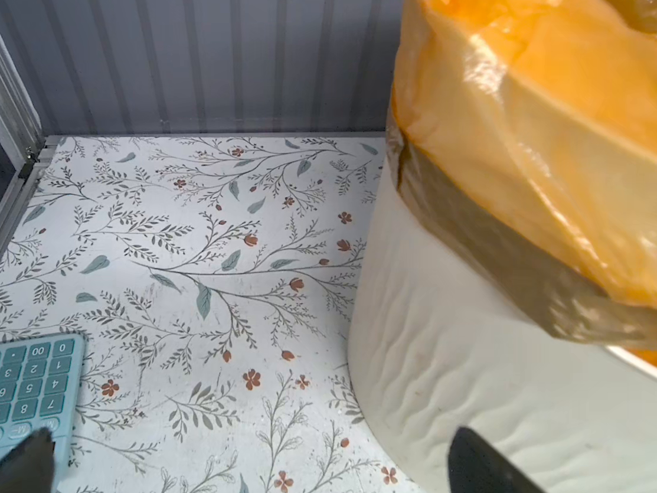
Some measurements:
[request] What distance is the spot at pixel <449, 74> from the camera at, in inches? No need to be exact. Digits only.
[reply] 5
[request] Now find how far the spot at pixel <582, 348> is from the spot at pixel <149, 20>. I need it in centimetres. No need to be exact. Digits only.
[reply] 51
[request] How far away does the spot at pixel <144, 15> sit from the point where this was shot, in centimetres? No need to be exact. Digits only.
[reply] 44
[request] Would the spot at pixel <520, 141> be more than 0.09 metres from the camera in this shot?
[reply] yes
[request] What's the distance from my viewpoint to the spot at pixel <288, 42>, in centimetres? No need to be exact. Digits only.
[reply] 50
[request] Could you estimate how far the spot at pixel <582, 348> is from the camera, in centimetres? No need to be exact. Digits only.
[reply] 15
